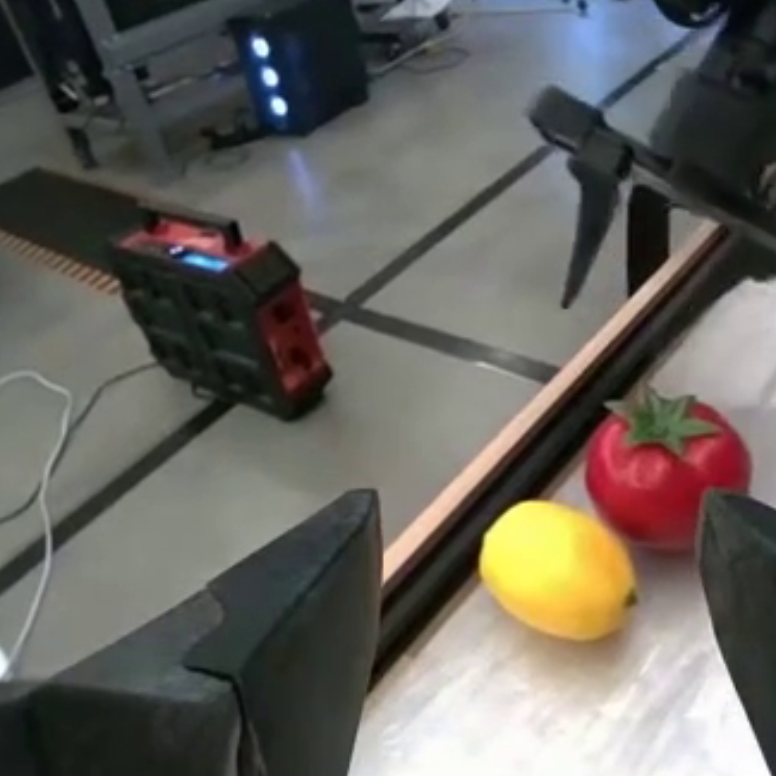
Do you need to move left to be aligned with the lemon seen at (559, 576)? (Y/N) N
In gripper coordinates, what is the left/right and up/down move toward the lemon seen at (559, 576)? right 0.025 meters; down 0.115 meters
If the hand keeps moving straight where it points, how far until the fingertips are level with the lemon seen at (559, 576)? roughly 0.164 meters
